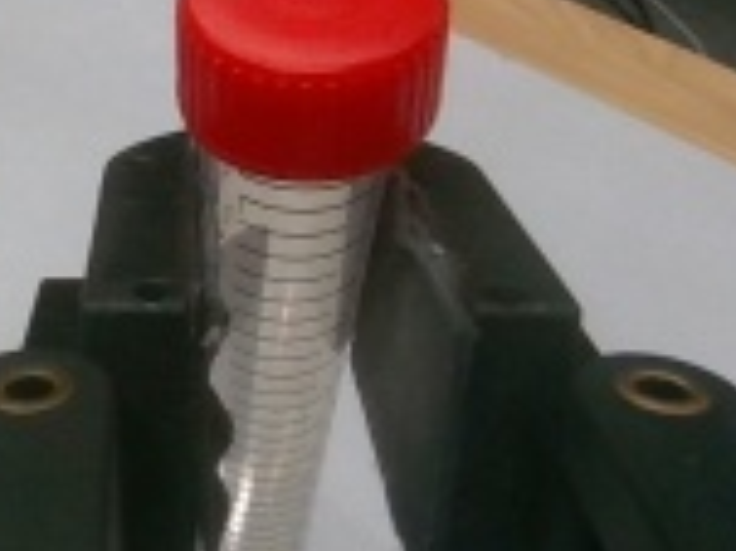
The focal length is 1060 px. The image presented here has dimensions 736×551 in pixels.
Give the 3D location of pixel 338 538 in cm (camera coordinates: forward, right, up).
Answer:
(30.1, -1.0, -7.1)

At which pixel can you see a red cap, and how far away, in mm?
(314,41), 64 mm

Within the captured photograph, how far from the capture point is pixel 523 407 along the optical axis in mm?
77

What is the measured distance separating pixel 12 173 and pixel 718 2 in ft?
5.26

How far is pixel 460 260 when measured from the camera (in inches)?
3.09

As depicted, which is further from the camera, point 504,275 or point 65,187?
point 65,187

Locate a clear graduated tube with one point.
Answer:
(280, 338)

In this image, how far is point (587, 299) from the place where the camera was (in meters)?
0.38

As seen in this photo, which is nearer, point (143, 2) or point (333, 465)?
point (333, 465)

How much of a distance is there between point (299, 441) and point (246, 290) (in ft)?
0.08

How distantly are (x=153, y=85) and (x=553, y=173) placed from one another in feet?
0.54

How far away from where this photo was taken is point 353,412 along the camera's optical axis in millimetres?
329

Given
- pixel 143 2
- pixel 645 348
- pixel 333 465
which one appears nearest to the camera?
pixel 333 465

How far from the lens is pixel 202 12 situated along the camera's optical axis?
6.5cm

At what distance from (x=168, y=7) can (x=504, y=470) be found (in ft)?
1.41

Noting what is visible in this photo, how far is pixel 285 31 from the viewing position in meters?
0.06

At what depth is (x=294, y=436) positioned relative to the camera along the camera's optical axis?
0.334 ft

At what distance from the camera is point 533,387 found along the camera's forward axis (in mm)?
77

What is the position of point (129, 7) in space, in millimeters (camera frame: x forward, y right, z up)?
(470, -110, 123)
